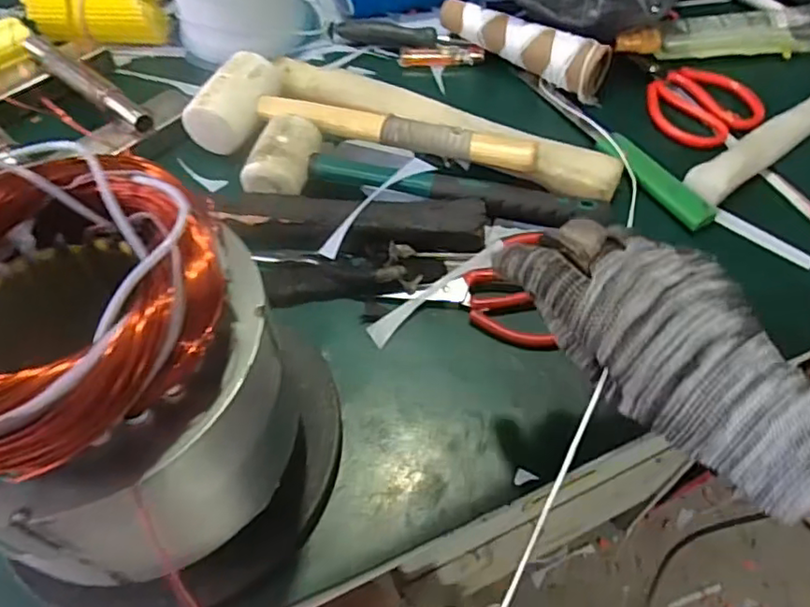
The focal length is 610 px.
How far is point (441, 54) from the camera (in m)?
0.619
